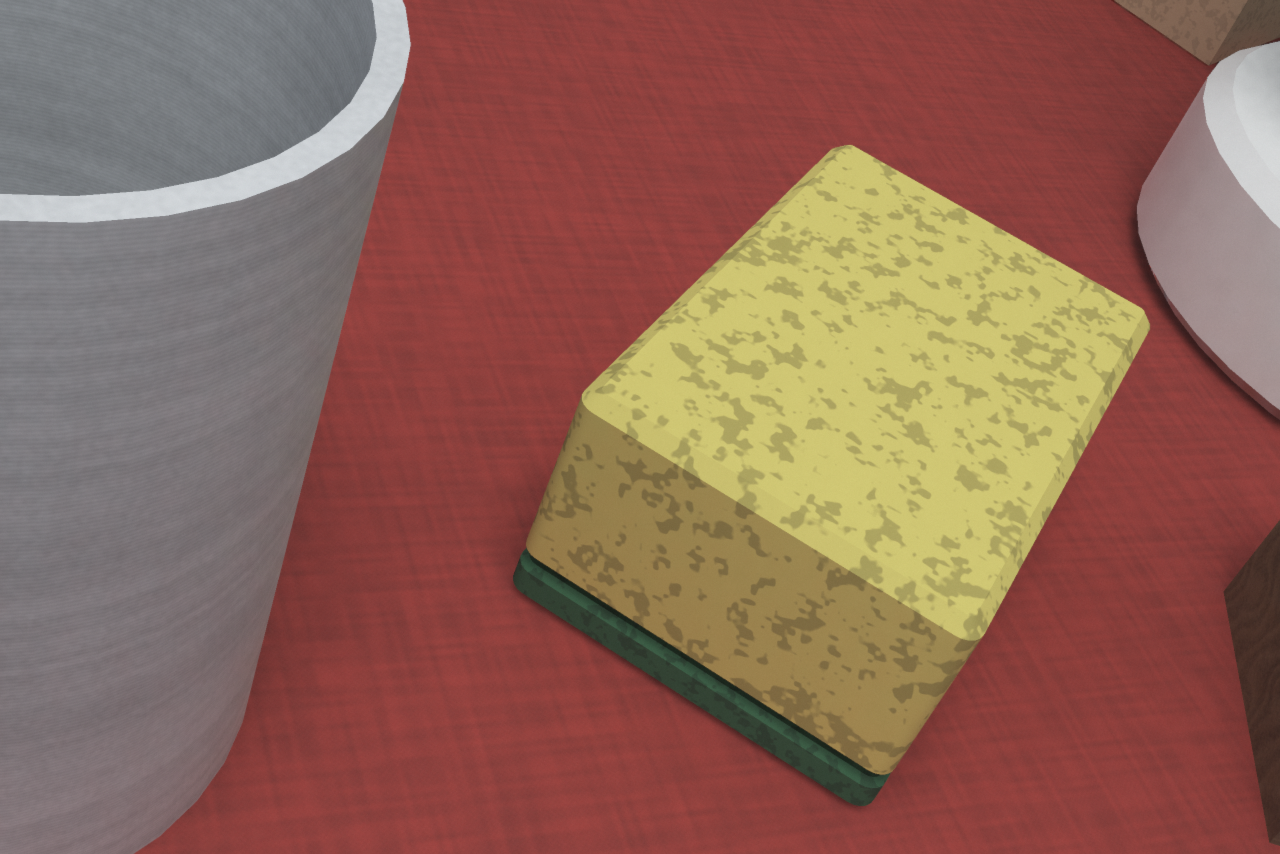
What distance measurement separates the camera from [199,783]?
19.6cm

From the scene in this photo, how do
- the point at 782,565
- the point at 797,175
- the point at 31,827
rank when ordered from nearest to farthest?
the point at 31,827 → the point at 782,565 → the point at 797,175

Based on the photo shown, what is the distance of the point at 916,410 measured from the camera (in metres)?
0.231

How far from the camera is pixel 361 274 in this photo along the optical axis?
0.903 feet

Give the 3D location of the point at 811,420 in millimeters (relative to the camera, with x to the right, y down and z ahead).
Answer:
(22, -1, 222)

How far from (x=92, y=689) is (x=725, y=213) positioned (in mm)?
180

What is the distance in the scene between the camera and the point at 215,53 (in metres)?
0.183

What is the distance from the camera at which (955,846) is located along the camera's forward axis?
8.97 inches

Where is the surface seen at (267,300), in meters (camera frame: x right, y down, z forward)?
(-0.030, -0.010, 0.143)

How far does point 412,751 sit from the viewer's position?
0.698 ft

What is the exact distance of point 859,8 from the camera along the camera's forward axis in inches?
15.58

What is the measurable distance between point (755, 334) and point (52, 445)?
112 millimetres

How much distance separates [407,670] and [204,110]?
75mm

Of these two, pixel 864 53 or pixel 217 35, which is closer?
pixel 217 35

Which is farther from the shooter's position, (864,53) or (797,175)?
(864,53)

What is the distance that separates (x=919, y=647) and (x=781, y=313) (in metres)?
0.052

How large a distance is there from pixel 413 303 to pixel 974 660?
3.97 inches

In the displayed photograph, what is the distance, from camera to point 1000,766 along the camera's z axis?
0.240 metres

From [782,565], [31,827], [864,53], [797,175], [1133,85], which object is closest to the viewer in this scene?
[31,827]

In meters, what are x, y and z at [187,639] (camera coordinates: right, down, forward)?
(-0.044, 0.021, 0.170)

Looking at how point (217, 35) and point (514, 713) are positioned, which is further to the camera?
point (514, 713)

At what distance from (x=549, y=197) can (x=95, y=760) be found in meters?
0.156

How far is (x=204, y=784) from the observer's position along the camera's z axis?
0.199 metres
